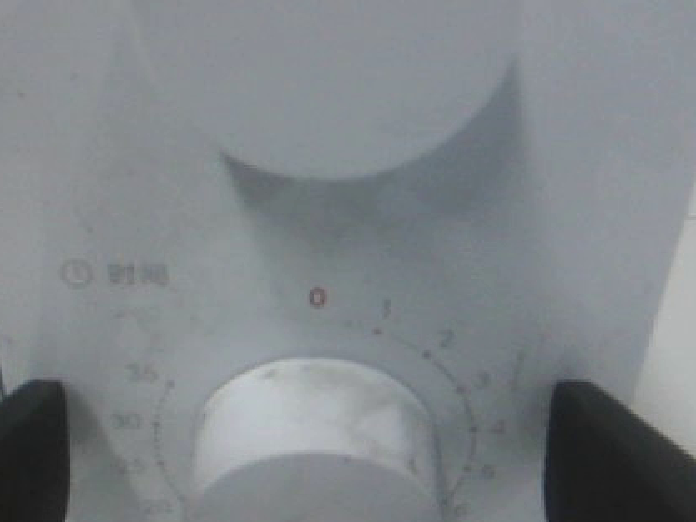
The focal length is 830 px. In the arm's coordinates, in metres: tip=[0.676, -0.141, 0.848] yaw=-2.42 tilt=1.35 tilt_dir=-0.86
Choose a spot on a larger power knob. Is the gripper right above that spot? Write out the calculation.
Larger power knob: at (326, 12)
Spot straight below the gripper: (312, 439)
Offset right in the picture ≈ -0.002 m
Offset up in the picture ≈ -0.009 m (measured parallel to the ground, though from here the point appears above the landing spot)
Picture right, in the arm's axes = (cos(yaw), sin(yaw)) = (cos(-2.42), sin(-2.42)) = (-0.751, -0.661)
Picture up, in the arm's axes = (-sin(yaw), cos(yaw)) = (0.661, -0.751)
Move = offset right * picture right + offset up * picture up = -0.002 * (-0.751, -0.661) + (-0.009) * (0.661, -0.751) = (-0.004, 0.008) m
Goal = tip + move = (0.676, -0.141) + (-0.004, 0.008) = (0.672, -0.133) m
Distance to move = sqrt((-0.004)^2 + 0.008^2) = 0.009 m
Lined up (within 0.02 m)? 0.009 < 0.02, so yes
